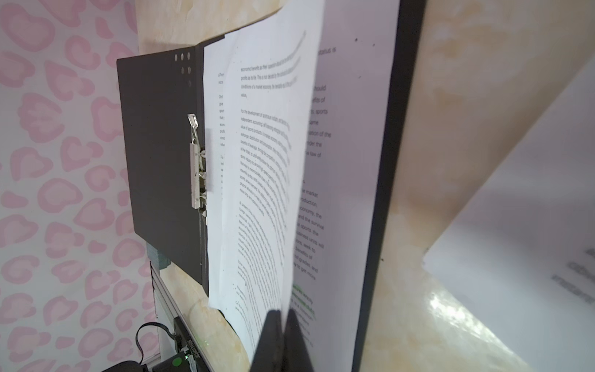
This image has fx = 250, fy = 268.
### I want to know how far the spot at (434, 15) is from the camera. Spell it out.
eleven centimetres

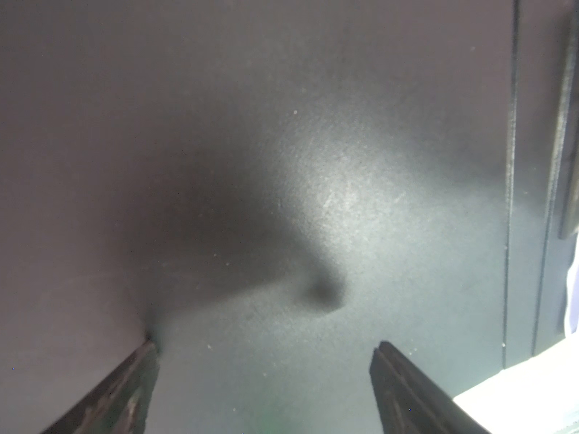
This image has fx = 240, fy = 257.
### I want to know how far the spot at (534, 227) is from the camera. Spell it out.
thirteen centimetres

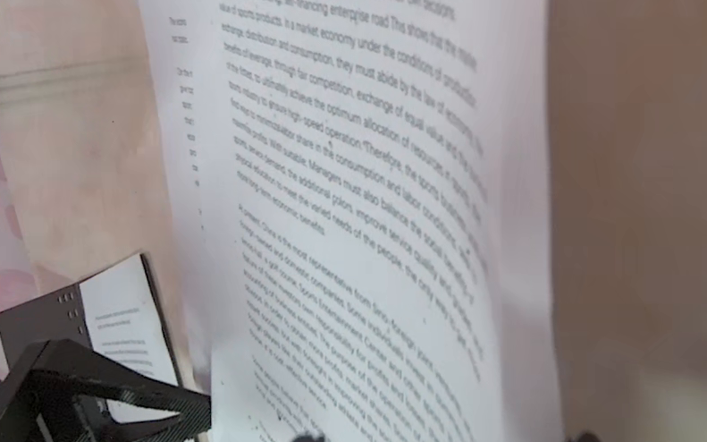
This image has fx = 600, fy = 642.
### I want to know how far the spot at (14, 339) is from the camera. Spell it out.
seventy-three centimetres

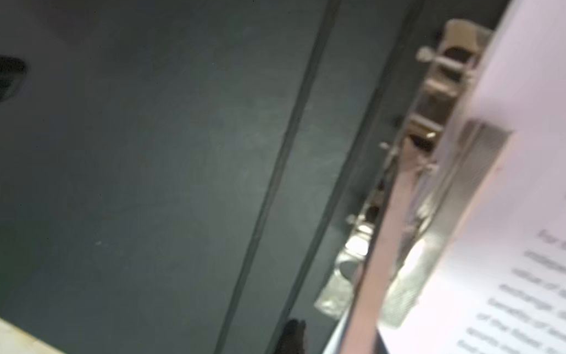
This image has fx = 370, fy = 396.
### I want to know how far the spot at (167, 110) is from the camera. Spell it out.
twelve centimetres

